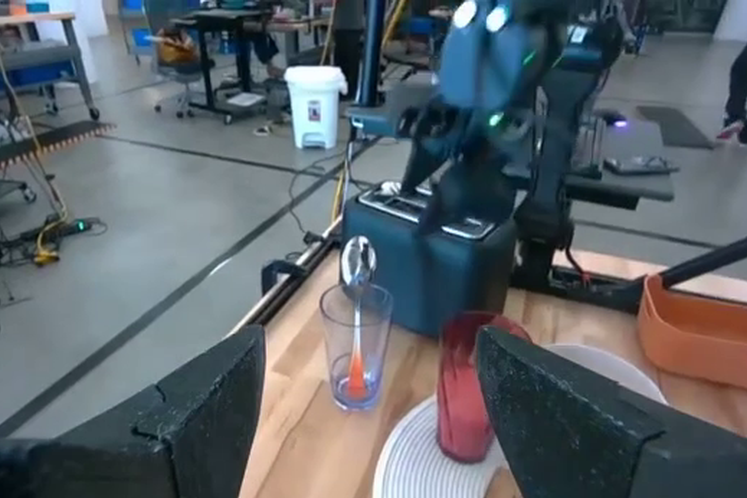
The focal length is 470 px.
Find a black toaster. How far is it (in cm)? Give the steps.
Location: (442, 268)
Opposite edges: (341, 233), (507, 291)
Size in pixels = √((507 - 341)² + (291 - 233)²) = 176 px
Real size ≈ 25.3 cm
Distance from the camera = focal length · real size / size in pixels = 470 · 25.3 / 176 = 67.6 cm
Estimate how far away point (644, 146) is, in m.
1.191
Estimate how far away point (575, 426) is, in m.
0.070
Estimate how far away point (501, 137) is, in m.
0.415
